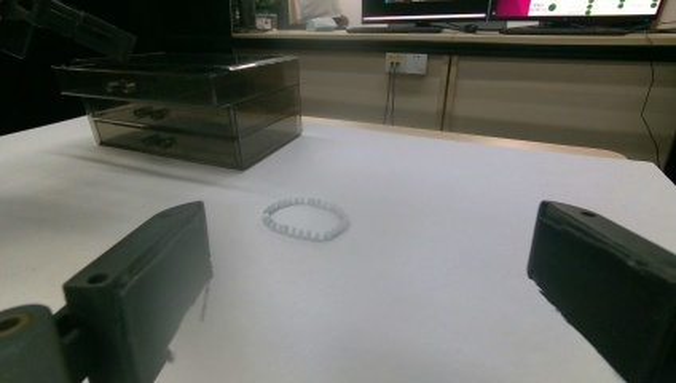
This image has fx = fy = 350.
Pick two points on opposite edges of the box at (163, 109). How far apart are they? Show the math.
Actual size: about 26.4 cm
Endpoints: (85, 107), (300, 114)
Size in pixels = sqrt((300 - 85)^2 + (114 - 107)^2) = 215 px
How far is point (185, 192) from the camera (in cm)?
32.3
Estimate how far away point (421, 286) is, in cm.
20.9
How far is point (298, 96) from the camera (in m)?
0.44
